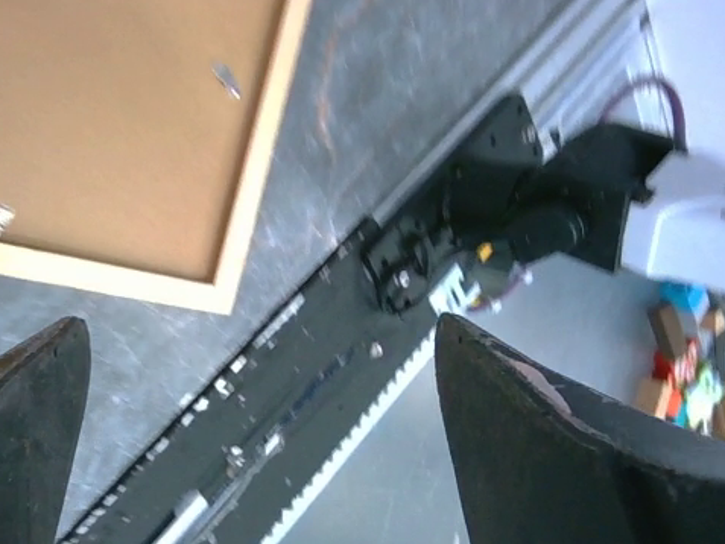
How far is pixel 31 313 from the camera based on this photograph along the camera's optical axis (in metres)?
0.314

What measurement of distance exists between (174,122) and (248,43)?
2.59 inches

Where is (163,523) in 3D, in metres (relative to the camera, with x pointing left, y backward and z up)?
(0.121, -0.390, -0.153)

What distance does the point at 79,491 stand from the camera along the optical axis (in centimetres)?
35.0

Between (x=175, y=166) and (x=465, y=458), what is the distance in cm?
27.3

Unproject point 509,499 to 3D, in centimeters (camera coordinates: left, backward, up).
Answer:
(-2.3, -10.8, -3.6)

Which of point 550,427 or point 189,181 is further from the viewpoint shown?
point 189,181

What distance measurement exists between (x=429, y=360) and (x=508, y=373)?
42.4 cm

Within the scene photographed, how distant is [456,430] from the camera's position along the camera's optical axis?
0.136 metres

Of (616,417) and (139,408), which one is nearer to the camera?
(616,417)

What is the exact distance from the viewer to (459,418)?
0.435 feet

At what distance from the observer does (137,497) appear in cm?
37.5

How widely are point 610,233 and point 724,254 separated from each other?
0.187ft

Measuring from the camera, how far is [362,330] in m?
0.473

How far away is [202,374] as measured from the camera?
39.2 centimetres

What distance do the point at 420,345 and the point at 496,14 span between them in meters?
0.261

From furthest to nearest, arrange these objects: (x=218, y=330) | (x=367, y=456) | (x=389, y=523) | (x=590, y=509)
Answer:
(x=389, y=523) > (x=367, y=456) > (x=218, y=330) > (x=590, y=509)

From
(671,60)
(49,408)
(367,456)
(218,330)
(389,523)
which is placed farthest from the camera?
(671,60)

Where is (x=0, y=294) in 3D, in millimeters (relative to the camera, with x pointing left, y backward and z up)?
(178, -302, -11)

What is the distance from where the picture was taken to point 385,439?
510 millimetres

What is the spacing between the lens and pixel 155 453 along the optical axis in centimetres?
37.8

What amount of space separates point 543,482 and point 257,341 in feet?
1.094
